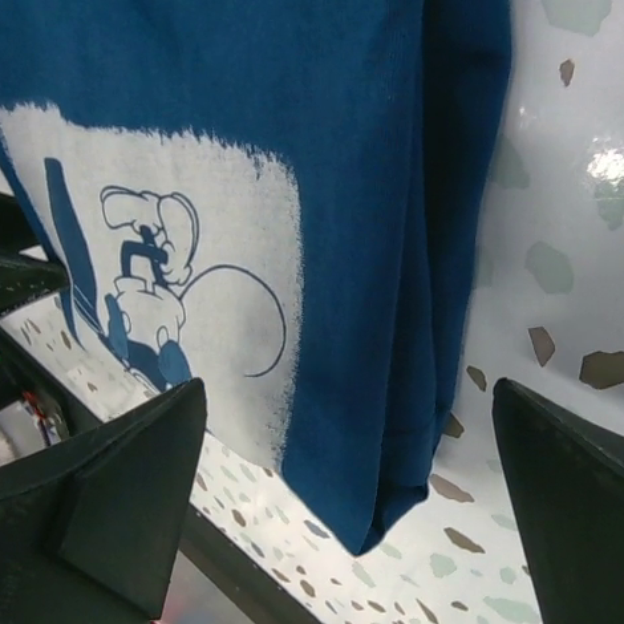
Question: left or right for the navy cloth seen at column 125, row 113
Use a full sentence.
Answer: To grasp the navy cloth seen at column 125, row 113, the jaws have to slide left.

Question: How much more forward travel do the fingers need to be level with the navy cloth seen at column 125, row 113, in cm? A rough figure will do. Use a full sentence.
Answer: Moving straight along its axis, the tool tip reaches the level of the navy cloth seen at column 125, row 113 after 8 cm.

